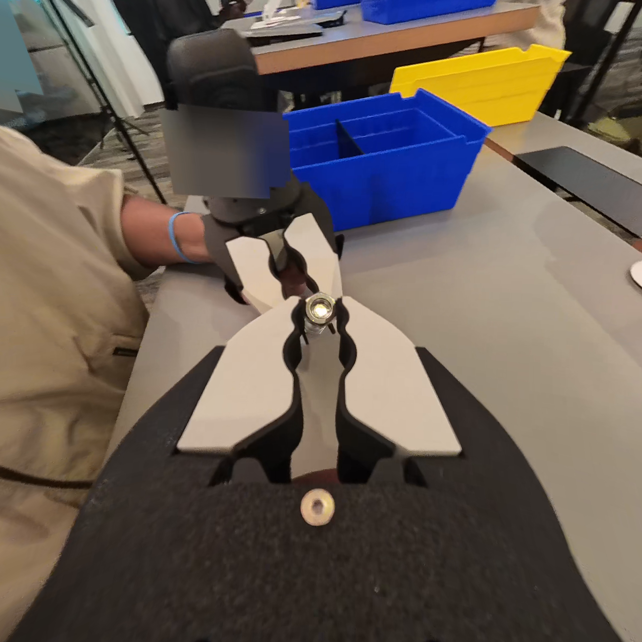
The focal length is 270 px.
Query: Of the spot at pixel 105,166 and the spot at pixel 590,31, which sits deeper in the scene?
Result: The spot at pixel 105,166
Query: Is it the spot at pixel 260,368 or the spot at pixel 529,158 that's farther from the camera?
Result: The spot at pixel 529,158
Query: Based on this photo, what's the distance between the spot at pixel 260,368 and the spot at pixel 529,158, in millimeters?
Result: 616 millimeters
Query: Need depth of the spot at pixel 468,385 from the camera. Answer in millimeters.
Result: 237 millimeters
Query: Which is nearer to the camera, would you say: the spot at pixel 6,148 or the spot at pixel 363,130?
Result: The spot at pixel 6,148
